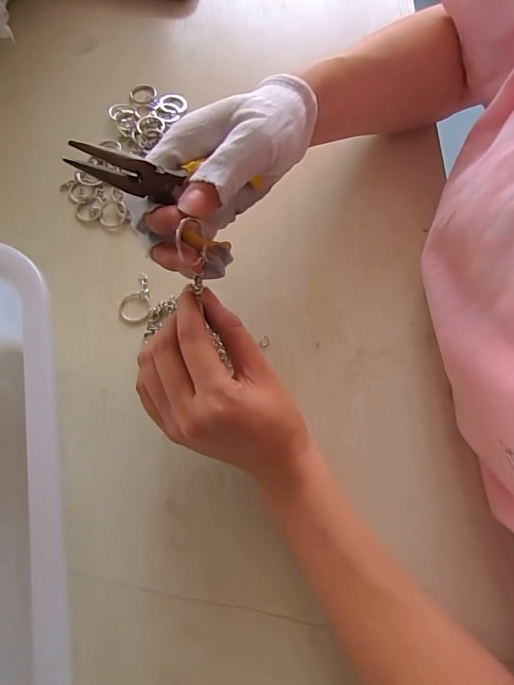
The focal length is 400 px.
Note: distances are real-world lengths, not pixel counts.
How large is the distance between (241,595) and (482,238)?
0.27 m

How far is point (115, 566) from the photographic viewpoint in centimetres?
25.8

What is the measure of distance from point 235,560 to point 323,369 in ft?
0.48

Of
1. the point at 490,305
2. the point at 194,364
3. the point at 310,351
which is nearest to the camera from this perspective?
the point at 194,364

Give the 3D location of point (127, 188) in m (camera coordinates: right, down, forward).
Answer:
(-0.061, -0.073, 0.190)

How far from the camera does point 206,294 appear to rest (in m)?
0.24

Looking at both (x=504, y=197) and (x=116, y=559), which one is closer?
(x=504, y=197)

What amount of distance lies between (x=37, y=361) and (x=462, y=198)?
0.31 m

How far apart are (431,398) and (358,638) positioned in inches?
6.55

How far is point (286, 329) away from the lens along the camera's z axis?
315 mm

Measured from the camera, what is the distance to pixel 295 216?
0.34 m

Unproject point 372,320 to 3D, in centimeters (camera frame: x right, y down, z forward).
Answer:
(9.3, -1.8, 32.2)

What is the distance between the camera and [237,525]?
27.6cm

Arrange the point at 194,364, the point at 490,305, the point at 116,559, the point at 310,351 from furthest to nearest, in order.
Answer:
the point at 310,351 > the point at 116,559 > the point at 490,305 > the point at 194,364

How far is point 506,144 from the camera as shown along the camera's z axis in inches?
9.07

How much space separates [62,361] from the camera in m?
0.29

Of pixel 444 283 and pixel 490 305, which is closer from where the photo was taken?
pixel 490 305

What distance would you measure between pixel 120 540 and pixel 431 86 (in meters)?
0.43

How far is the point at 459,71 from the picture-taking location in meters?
0.34

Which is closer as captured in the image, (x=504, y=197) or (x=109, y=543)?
(x=504, y=197)

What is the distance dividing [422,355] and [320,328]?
0.272 ft

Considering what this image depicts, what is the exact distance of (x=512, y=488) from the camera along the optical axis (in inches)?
9.59

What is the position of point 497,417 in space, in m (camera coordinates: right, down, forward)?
(0.134, 0.042, 0.221)
